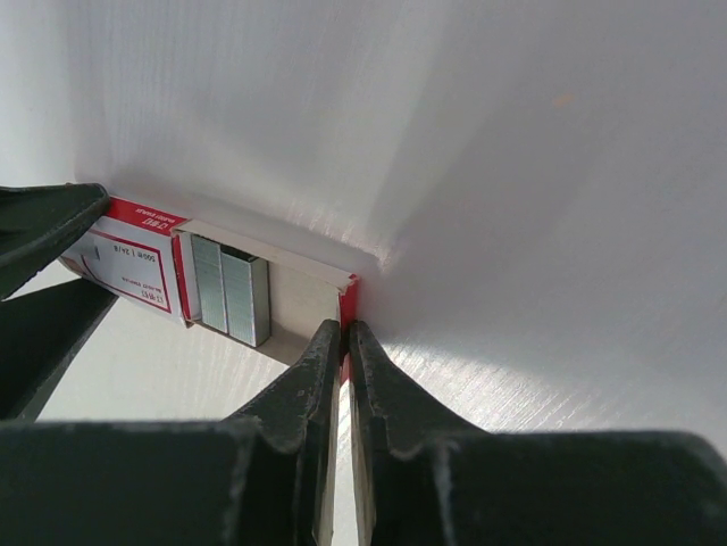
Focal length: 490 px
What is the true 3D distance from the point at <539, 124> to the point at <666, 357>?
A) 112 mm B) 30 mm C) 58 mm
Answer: C
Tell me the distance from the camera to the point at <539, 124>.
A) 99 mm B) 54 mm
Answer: A
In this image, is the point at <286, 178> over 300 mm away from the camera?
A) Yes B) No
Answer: B
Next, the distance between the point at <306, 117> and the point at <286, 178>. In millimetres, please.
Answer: 19 mm
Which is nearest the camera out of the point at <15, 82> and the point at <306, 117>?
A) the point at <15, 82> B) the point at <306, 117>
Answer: B
